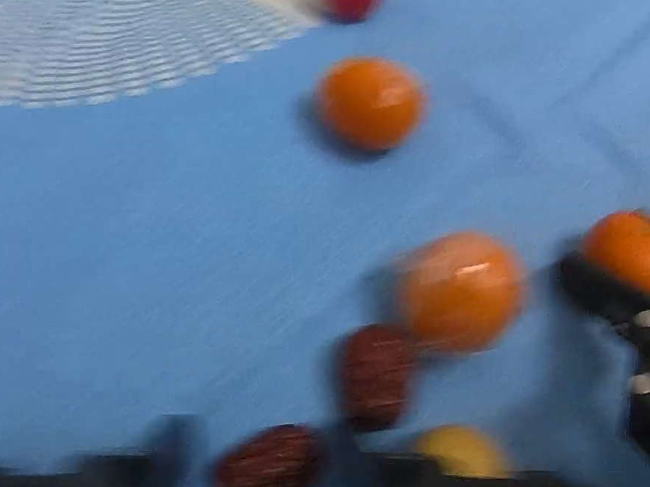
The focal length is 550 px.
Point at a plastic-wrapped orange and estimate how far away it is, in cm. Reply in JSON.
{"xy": [461, 293], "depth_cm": 14.9}
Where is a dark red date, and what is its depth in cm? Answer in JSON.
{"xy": [271, 468], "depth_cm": 14.6}
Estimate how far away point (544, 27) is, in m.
0.23
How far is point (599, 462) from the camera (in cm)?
14.8
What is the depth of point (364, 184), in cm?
19.6
